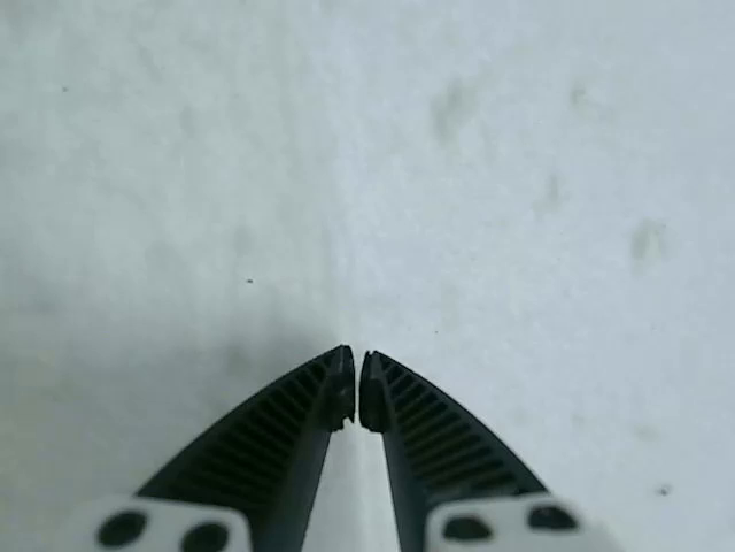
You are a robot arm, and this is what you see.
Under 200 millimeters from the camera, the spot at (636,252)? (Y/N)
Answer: Y
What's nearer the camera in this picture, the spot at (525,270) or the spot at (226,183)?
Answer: The spot at (226,183)
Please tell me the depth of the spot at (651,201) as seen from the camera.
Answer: Roughly 171 millimeters
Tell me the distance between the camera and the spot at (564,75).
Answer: Roughly 165 millimeters
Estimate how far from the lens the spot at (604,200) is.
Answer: Roughly 166 millimeters
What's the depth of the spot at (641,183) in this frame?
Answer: Roughly 170 millimeters
